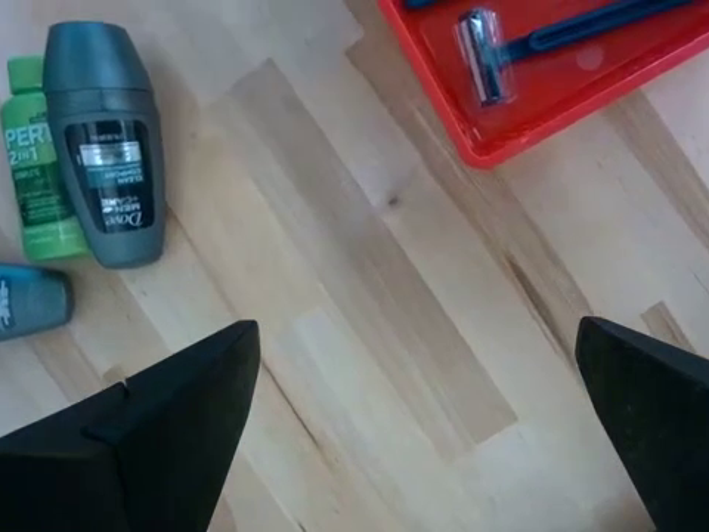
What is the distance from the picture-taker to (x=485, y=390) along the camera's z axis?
0.23m

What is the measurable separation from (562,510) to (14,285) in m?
0.30

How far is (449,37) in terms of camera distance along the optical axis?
0.22 meters

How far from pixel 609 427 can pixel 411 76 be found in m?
0.18

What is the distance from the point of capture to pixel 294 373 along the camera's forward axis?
0.25 metres

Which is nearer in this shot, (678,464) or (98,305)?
(678,464)

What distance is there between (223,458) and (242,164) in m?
0.18

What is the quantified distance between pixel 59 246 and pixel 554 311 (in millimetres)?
240

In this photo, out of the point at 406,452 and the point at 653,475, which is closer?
the point at 653,475

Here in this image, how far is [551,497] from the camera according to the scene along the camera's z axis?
23.3 cm

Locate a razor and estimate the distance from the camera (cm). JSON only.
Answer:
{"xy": [483, 56], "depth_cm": 20.5}

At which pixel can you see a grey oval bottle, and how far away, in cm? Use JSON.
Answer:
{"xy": [104, 141], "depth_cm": 21.8}

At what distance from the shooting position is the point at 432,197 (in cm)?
22.7

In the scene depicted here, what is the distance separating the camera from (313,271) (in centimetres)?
24.2

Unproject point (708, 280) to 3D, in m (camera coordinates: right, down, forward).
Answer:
(0.163, 0.006, 0.208)

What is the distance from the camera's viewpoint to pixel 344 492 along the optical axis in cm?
25.2

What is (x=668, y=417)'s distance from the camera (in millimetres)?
76

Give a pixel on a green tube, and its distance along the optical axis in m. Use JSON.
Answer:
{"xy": [28, 155], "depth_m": 0.238}

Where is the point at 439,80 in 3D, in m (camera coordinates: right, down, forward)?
(0.039, -0.085, 0.217)
